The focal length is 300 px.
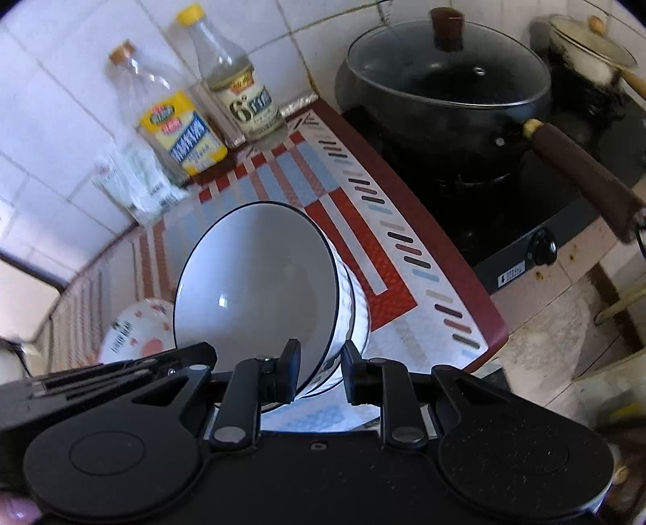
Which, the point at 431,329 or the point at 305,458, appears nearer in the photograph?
the point at 305,458

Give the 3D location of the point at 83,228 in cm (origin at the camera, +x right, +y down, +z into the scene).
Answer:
(-43.9, -9.6, 43.3)

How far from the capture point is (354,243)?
1.044ft

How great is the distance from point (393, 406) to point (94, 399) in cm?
9.4

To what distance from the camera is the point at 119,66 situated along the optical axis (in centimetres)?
23.5

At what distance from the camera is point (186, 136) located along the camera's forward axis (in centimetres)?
34.5

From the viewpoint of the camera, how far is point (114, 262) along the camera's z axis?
0.452 m

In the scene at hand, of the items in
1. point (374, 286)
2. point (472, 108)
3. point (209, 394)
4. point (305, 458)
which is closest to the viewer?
point (305, 458)

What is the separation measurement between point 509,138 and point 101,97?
50.4cm

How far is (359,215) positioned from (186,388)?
0.286 meters

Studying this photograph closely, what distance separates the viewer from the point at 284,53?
0.351 meters

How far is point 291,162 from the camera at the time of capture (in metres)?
0.393

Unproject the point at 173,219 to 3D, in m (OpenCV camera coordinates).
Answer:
(-0.227, -0.095, 0.430)

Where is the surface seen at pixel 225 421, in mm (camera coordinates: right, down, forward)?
(-21, 32, 61)

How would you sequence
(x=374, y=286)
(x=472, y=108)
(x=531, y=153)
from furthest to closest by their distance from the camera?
1. (x=531, y=153)
2. (x=374, y=286)
3. (x=472, y=108)

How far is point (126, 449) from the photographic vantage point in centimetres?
4.5

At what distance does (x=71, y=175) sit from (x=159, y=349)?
0.328 meters

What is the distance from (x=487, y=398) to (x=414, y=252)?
23.8cm

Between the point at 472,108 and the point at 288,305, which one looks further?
the point at 472,108

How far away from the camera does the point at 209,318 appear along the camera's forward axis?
0.176 metres

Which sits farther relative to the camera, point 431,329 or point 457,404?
point 431,329

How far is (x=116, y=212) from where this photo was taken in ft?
1.477

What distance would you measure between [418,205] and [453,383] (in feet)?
0.877
